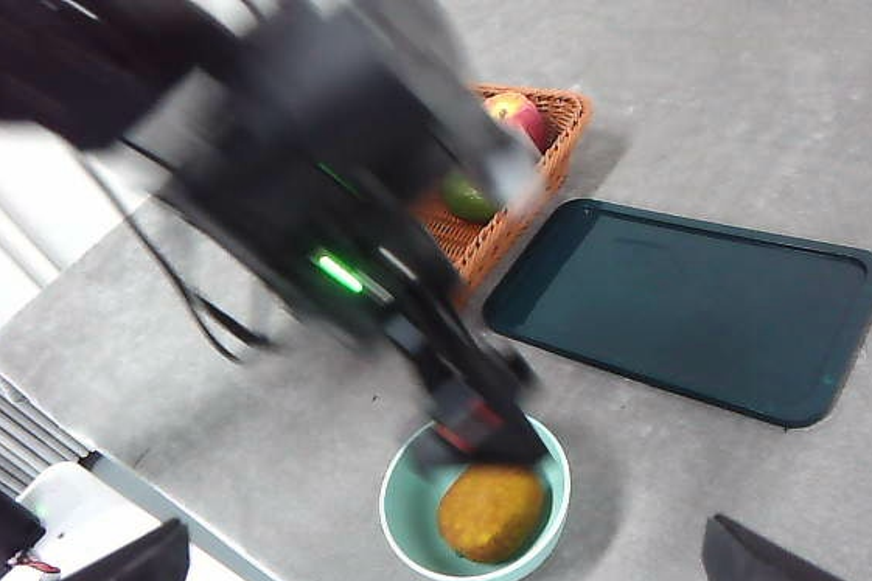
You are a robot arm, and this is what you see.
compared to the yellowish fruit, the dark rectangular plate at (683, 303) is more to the right in this shot.
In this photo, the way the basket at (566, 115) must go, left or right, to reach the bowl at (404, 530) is left.
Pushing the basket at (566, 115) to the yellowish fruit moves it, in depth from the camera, closer
